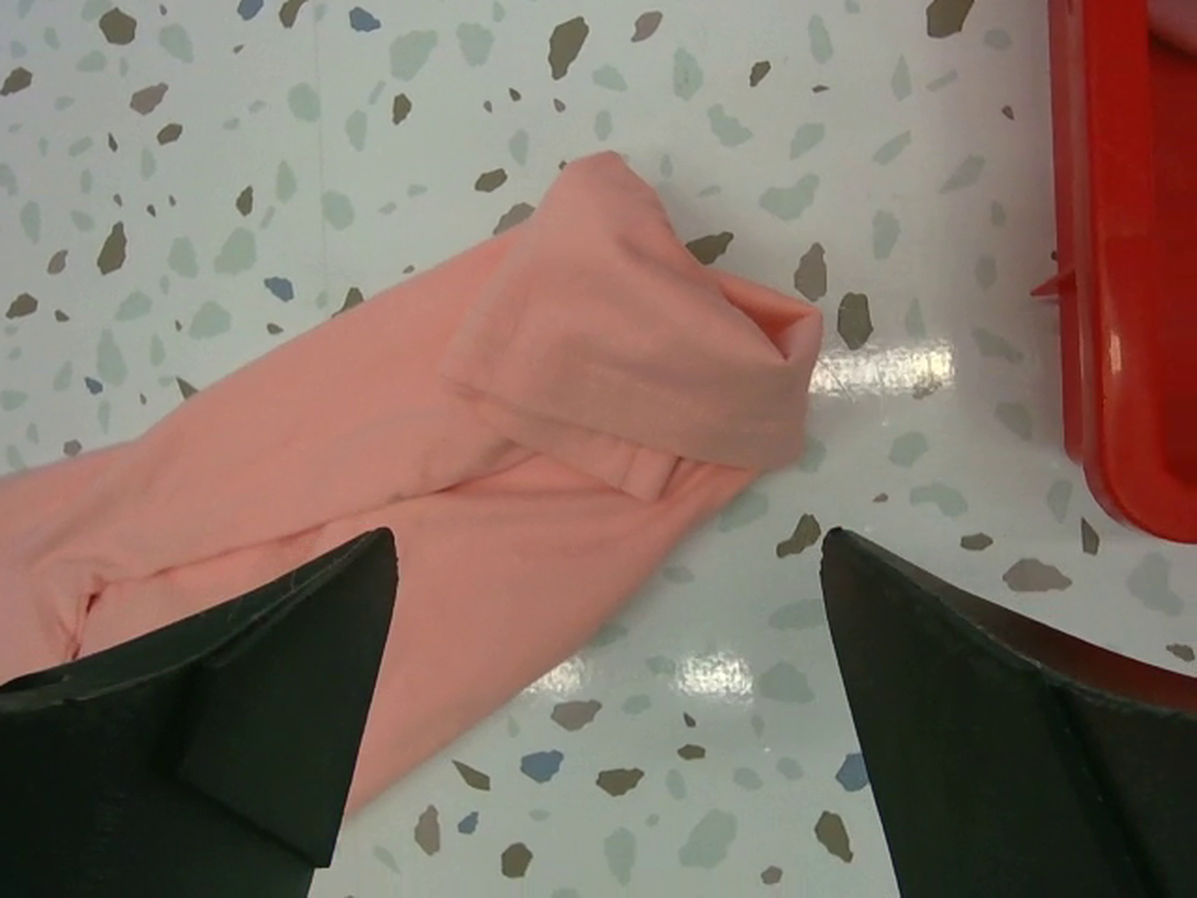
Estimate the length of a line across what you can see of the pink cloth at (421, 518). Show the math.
Actual span ~ 17.0 cm
Opposite edges: (317, 329), (517, 691)
Span in pixels = sqrt((517 - 317)**2 + (691 - 329)**2) = 414 px
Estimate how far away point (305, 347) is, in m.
0.310
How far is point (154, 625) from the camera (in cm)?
33.0
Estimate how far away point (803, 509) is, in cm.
27.0
